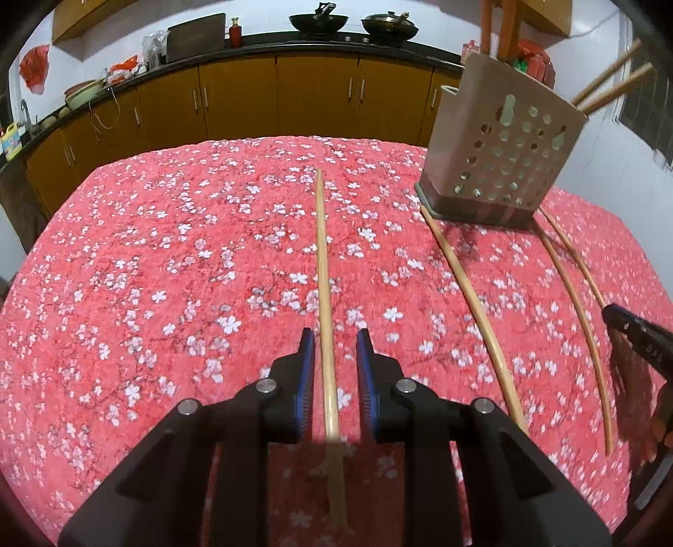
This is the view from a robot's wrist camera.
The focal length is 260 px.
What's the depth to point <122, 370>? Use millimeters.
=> Its depth is about 102 millimeters.
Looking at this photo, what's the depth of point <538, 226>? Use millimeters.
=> 224 millimeters or so.
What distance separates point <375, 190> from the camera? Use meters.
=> Looks like 0.223 meters.
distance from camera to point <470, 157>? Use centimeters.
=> About 16.2 centimeters.
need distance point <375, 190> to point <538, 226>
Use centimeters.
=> Close to 19.6 centimeters.
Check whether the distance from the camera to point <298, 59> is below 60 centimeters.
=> no
